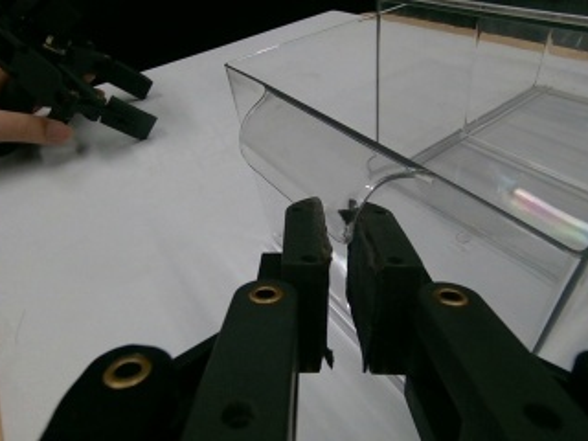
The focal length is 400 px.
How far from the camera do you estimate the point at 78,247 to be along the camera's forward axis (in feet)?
0.828

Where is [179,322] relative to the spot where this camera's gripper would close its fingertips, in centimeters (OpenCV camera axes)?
(-6.8, 4.4, 8.7)

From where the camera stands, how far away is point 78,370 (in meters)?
0.185

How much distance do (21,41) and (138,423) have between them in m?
0.341

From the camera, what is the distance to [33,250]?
25.5cm

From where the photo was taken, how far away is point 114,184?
30.2 centimetres

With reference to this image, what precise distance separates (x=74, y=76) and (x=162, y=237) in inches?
6.42

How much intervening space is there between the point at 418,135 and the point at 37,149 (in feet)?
1.074

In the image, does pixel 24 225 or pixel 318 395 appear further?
pixel 24 225

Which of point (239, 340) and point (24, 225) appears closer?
point (239, 340)

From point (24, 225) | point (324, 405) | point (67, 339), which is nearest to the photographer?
point (324, 405)

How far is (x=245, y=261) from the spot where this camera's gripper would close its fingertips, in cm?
12.1

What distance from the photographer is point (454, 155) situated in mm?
273

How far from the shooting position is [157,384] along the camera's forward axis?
0.184 feet

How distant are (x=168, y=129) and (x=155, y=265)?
0.173m

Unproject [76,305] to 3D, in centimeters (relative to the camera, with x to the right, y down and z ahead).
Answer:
(-11.7, 4.6, 21.6)

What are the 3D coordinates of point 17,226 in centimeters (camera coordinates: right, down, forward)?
(-19.0, 0.4, 27.7)

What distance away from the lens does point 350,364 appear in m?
0.171

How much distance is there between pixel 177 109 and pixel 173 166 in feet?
0.355

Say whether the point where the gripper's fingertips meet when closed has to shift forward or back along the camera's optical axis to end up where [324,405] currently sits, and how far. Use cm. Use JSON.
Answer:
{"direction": "forward", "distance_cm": 4.8}

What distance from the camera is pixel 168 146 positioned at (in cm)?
34.0

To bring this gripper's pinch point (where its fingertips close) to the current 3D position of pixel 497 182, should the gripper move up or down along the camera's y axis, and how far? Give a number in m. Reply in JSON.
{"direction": "up", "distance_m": 0.030}

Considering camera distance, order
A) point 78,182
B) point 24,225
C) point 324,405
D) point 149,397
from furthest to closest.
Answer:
point 78,182
point 24,225
point 324,405
point 149,397

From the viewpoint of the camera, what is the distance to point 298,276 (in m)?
0.079

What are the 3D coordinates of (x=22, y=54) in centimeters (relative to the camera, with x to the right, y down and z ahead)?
(-19.8, -12.2, 29.4)

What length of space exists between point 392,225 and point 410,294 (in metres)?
0.019

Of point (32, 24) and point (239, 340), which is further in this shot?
point (32, 24)
